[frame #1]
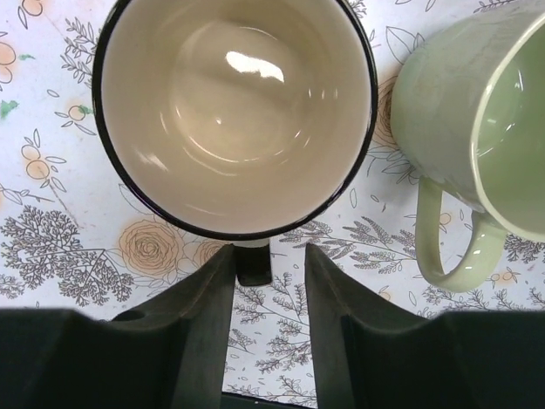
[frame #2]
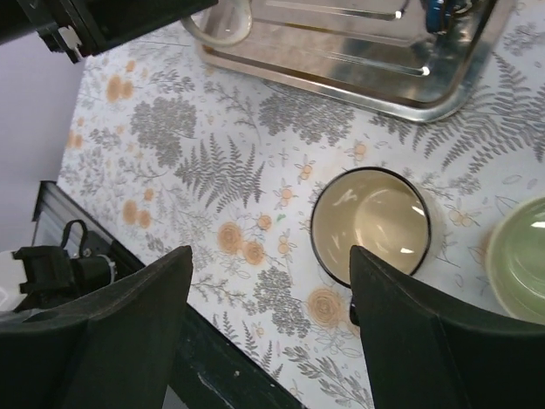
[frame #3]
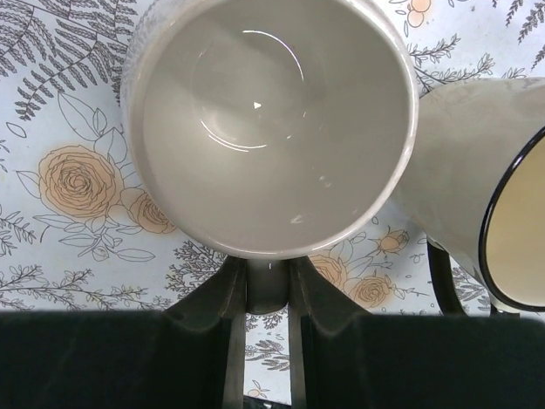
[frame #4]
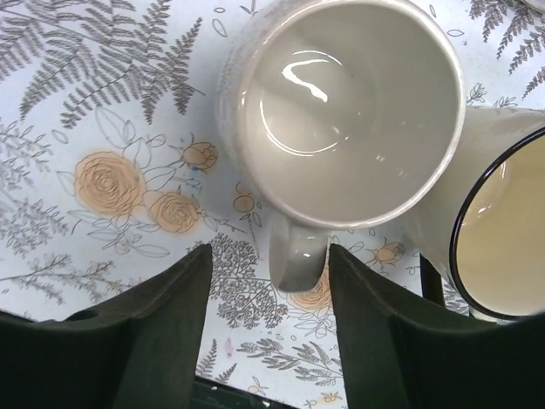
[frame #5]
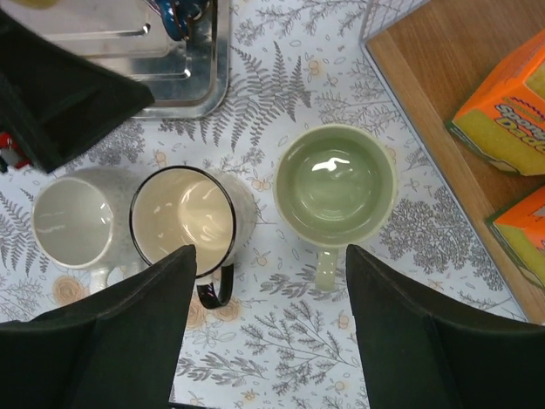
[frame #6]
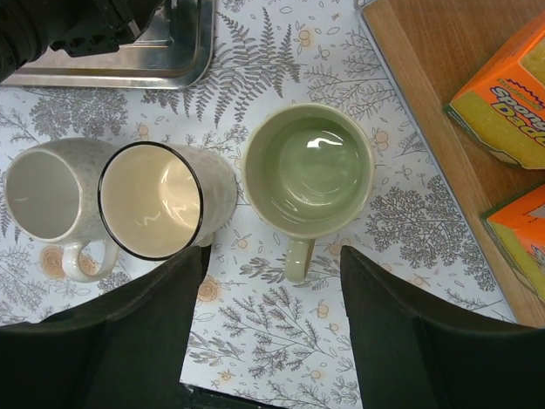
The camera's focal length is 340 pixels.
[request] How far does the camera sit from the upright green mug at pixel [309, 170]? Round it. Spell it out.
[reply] Thirty centimetres.
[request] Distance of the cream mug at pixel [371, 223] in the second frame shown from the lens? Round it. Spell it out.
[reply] Thirty-two centimetres.
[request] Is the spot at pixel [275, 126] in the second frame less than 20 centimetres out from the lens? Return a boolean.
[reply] False
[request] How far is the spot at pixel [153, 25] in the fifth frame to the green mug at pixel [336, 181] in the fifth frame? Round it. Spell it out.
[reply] Twenty-four centimetres.
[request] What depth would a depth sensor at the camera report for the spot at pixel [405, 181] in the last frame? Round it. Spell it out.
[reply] Twenty-nine centimetres.
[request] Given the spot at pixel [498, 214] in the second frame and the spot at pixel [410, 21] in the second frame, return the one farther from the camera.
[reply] The spot at pixel [410, 21] in the second frame.
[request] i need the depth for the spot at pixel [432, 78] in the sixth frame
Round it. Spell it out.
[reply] Twenty-six centimetres.
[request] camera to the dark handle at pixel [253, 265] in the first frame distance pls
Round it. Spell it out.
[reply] Fifteen centimetres.
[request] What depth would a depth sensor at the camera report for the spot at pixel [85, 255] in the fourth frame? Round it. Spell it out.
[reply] Twenty-two centimetres.
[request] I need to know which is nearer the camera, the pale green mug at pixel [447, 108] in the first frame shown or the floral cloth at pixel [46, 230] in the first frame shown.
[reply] The pale green mug.
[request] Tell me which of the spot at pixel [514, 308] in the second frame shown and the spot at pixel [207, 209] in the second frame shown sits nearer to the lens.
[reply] The spot at pixel [514, 308] in the second frame shown.
